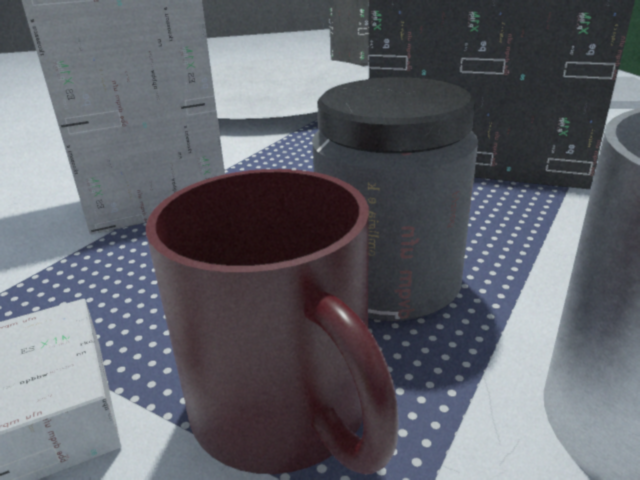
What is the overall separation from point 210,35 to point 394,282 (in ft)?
2.891

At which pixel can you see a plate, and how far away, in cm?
[277, 86], 65.6 cm

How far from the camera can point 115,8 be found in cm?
30.2

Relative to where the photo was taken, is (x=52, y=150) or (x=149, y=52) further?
(x=52, y=150)

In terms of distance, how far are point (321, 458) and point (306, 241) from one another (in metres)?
0.084

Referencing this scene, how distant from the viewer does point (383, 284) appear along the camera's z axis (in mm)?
249

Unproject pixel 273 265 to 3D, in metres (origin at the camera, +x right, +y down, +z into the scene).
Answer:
(-0.013, 0.007, 0.152)

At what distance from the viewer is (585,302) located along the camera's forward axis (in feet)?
0.578

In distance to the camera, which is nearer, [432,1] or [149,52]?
[149,52]

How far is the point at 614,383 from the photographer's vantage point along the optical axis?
16.9 cm

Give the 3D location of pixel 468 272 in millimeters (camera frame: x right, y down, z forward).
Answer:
(83, 18, 300)

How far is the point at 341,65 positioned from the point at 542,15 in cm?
37.1

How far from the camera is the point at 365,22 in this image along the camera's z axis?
717 millimetres

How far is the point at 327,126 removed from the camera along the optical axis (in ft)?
0.761

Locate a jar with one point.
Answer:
[404,183]

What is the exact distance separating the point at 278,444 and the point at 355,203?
8.8 cm

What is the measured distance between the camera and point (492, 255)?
315 mm

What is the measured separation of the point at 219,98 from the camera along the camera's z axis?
0.619 m
